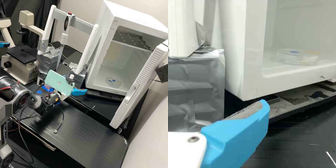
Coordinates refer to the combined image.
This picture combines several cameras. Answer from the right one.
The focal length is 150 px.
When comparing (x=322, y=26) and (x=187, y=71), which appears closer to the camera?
(x=187, y=71)

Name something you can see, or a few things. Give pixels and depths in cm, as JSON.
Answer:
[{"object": "dish", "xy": [296, 57], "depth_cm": 31.1}]

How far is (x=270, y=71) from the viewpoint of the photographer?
0.250 m

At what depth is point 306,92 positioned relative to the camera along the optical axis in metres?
0.318

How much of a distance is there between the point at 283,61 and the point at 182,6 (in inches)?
8.55

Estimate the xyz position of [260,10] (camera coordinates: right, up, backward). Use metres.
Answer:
(0.011, 0.090, -0.188)

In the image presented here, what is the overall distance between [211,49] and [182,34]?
55 mm

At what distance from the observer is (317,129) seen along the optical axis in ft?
0.781

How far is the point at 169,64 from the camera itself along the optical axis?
0.164 m

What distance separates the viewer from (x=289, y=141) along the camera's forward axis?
21.0 cm

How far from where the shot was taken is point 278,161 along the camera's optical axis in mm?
178

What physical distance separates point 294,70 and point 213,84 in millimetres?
148

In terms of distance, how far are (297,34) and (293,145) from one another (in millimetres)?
348

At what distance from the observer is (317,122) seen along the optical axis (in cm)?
25.5

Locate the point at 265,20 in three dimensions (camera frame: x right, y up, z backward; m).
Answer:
(0.017, 0.082, -0.197)

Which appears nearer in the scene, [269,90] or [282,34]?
[269,90]

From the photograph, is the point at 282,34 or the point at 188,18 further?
the point at 282,34

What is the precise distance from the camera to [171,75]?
167 mm
